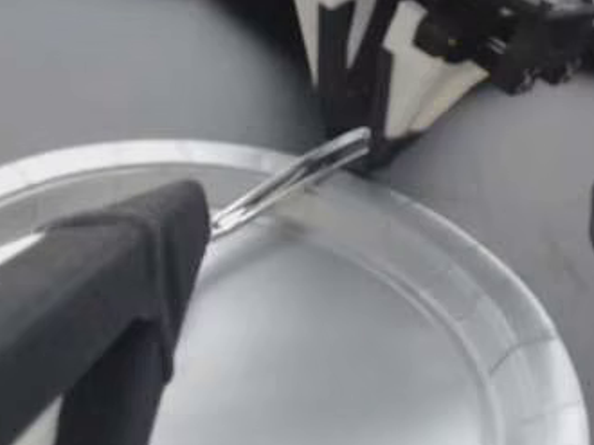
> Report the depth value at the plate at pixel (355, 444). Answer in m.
0.366 m
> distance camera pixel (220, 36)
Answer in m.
0.549 m
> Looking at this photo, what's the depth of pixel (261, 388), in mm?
379 mm
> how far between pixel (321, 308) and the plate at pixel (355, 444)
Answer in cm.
6.0 cm
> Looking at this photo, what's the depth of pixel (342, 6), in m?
0.443 m
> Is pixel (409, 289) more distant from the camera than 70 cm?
no
